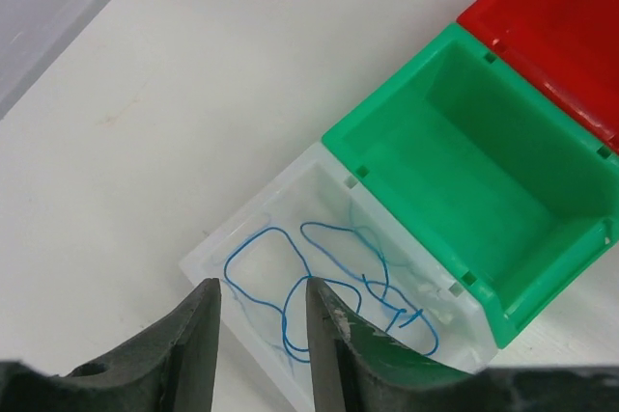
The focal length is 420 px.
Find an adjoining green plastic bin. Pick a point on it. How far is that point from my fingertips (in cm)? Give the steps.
Where the fingertips would meet: at (262, 285), depth: about 14.9 cm
Adjoining green plastic bin: at (501, 183), depth: about 32.3 cm
Ahead = object depth - fingertip depth = 32.3 - 14.9 = 17.4 cm
Right of the fingertips: about 18.4 cm
Down from the fingertips: about -5.7 cm
Distance = sqrt(ahead^2 + right^2 + down^2) = sqrt(17.4^2 + 18.4^2 + (-5.7)^2) = 26.0 cm
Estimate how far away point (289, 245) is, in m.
0.333
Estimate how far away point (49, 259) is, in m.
0.358
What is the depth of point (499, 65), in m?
0.262
